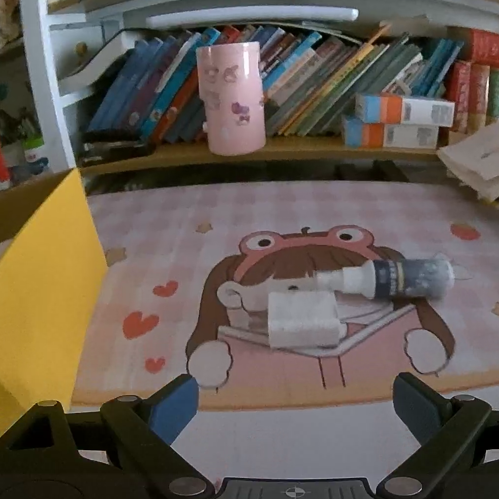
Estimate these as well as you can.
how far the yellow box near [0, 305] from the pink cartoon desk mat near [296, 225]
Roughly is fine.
Between the yellow box and the pink cartoon desk mat, the distance is 0.31 meters.
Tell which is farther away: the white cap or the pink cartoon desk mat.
Of the two, the white cap and the pink cartoon desk mat, the farther is the pink cartoon desk mat.
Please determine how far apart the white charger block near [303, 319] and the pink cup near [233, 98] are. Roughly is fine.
Measured point to point, the white charger block and the pink cup are 0.34 meters apart.
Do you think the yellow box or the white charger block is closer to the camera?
The yellow box and the white charger block differ in depth, and the closer of them is the yellow box.
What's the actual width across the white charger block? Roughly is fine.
The white charger block measures 0.05 meters across.
